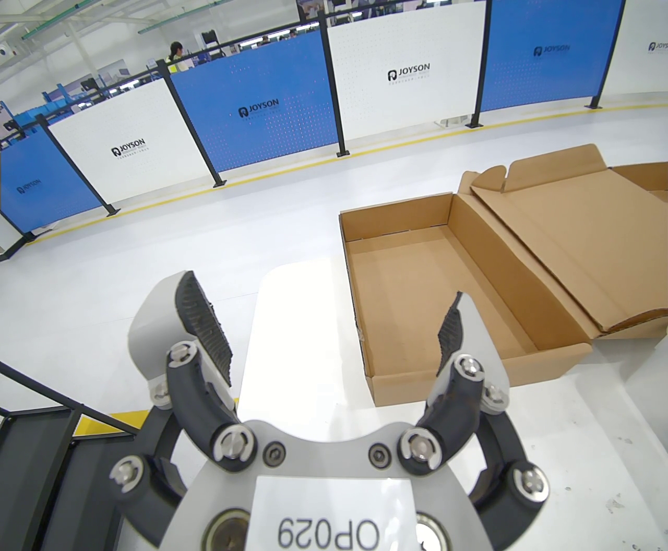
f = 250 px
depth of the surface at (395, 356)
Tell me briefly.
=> Depth: 31 centimetres.
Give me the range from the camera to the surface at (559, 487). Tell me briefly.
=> Close to 20 centimetres.
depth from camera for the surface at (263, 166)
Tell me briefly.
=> About 259 centimetres from the camera.
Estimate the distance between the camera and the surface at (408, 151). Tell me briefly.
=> About 228 centimetres from the camera.
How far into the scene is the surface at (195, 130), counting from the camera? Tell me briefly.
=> About 230 centimetres.
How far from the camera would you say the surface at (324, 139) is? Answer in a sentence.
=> It's about 245 centimetres away.
